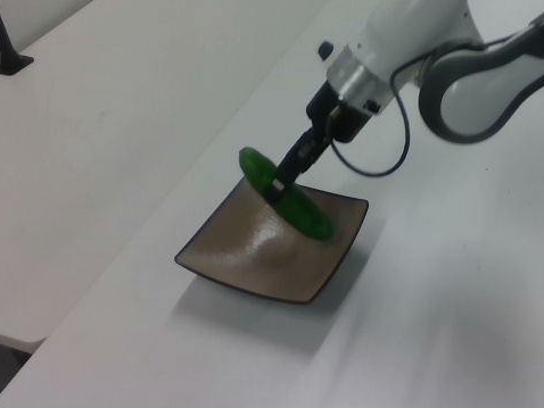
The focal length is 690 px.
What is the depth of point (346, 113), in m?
0.846
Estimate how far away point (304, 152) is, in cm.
85.0
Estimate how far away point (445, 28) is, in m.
0.807
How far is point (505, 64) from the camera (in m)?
0.732
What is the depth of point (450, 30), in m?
0.814
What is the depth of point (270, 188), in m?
0.900
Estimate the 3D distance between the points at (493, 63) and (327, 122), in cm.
22.2
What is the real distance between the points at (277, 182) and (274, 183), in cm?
0.4
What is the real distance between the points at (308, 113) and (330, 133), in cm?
3.9
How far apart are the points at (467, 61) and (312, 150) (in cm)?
23.0
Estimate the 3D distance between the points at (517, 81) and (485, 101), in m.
0.041
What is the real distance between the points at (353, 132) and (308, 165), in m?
0.073
